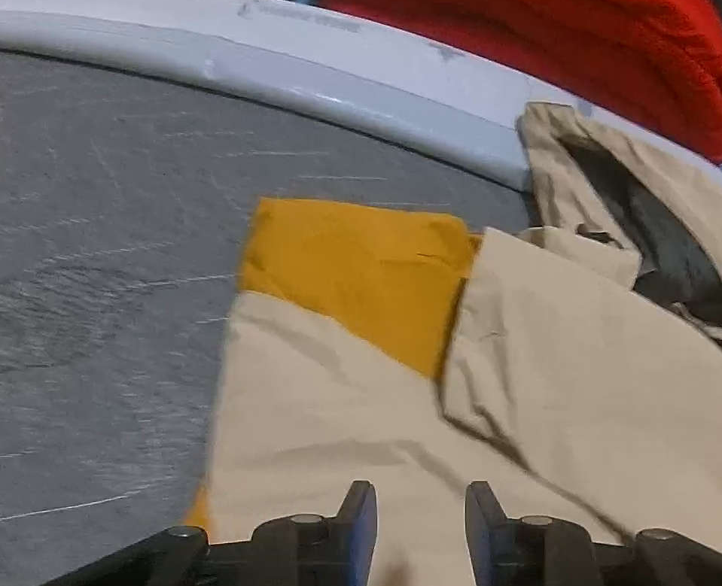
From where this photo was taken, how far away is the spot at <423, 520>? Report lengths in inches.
9.2 inches

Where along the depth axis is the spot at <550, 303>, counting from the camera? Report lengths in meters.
0.293 meters

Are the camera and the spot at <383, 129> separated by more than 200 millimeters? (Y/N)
Y

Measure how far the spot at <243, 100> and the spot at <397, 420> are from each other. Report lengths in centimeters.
32.9 centimeters

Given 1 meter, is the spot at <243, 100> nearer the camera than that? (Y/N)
Y

